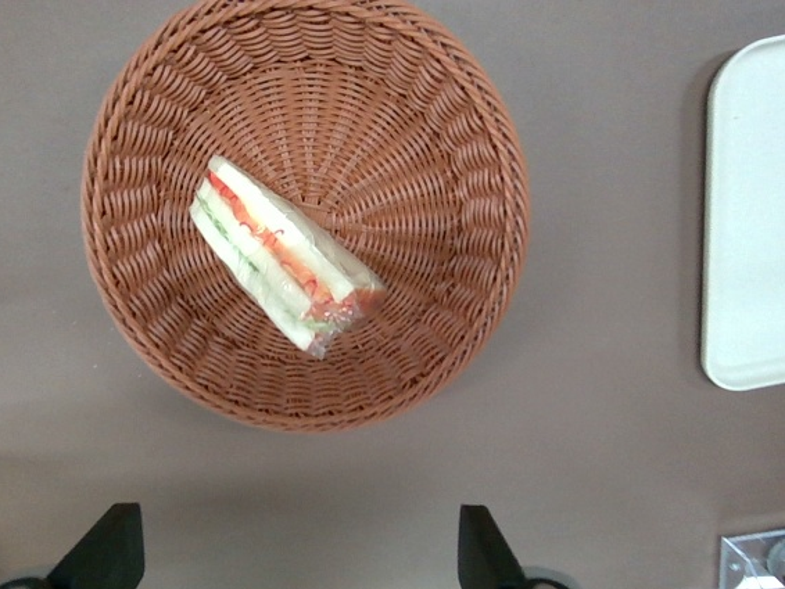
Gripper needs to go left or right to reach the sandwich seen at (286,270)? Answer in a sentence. To center on the sandwich seen at (286,270), the arm must translate left.
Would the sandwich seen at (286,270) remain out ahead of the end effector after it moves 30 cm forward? no
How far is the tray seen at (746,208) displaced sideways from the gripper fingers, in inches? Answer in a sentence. Relative to the jaws, the side-to-side position of the tray seen at (746,208) is 12.6 in right.
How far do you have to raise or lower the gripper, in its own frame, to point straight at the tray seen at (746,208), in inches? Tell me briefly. Move the gripper 4.3 in up.
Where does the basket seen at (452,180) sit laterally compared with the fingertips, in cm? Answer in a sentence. To line the gripper up with the basket seen at (452,180), it needs to move 9.1 cm right.
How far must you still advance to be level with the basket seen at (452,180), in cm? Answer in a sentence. The fingertips would draw level with the basket seen at (452,180) after a forward move of 24.5 cm.
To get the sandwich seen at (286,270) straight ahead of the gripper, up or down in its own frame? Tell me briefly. The gripper should go up.
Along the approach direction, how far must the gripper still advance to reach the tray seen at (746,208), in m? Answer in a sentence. For the fingertips to be even with the tray seen at (746,208), the arm must advance 0.263 m.
